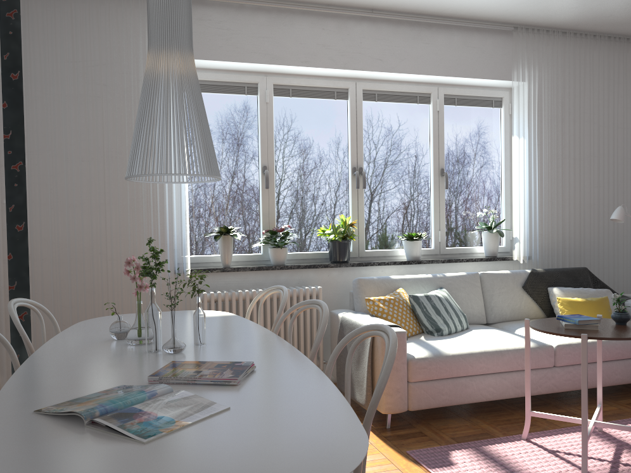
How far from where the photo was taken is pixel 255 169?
446 cm

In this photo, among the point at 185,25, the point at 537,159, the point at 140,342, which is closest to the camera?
the point at 185,25

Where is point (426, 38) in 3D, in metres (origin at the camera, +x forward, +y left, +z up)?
(4.61, -0.90, 1.61)

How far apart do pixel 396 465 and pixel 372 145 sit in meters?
2.72

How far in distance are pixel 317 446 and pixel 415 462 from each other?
6.44 feet

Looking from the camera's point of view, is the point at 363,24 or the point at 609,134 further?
the point at 609,134

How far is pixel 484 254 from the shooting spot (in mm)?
4935

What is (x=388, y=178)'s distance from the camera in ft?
15.7

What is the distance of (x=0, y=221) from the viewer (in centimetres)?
368

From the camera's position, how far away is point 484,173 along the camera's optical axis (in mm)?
5077

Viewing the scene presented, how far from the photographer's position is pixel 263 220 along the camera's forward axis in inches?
175

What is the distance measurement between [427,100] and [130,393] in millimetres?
4075

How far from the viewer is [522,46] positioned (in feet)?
15.7

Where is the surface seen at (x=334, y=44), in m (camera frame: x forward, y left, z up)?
(4.38, -0.14, 1.49)

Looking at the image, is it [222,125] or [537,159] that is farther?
[537,159]

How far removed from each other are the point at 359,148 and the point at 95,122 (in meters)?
2.05

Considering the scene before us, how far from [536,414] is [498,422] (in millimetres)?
402

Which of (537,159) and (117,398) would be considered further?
(537,159)

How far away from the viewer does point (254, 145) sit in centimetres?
446

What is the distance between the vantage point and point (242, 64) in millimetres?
4204

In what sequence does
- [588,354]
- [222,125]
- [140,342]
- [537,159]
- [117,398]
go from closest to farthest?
[117,398] < [140,342] < [588,354] < [222,125] < [537,159]

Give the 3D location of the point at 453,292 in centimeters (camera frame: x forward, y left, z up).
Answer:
(426, -105, -42)

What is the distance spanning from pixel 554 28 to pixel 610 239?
194 cm
